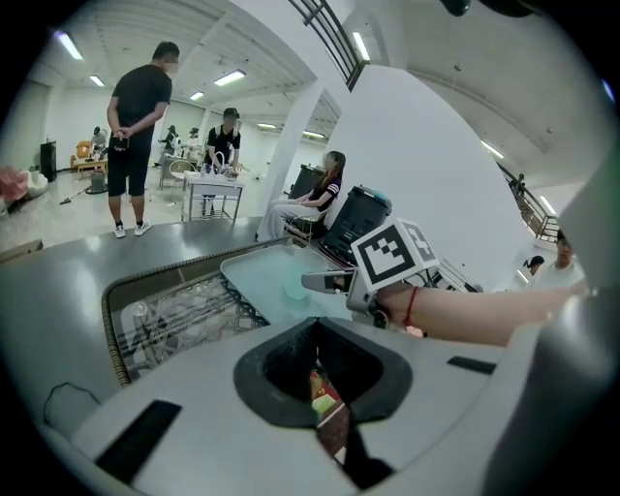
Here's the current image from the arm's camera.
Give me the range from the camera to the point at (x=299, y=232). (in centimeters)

211.8

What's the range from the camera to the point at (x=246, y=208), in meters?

2.949

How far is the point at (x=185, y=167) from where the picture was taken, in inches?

91.2

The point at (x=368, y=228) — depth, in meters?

1.715

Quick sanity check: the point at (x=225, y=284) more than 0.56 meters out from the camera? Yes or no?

no

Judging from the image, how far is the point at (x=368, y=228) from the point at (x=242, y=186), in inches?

67.6

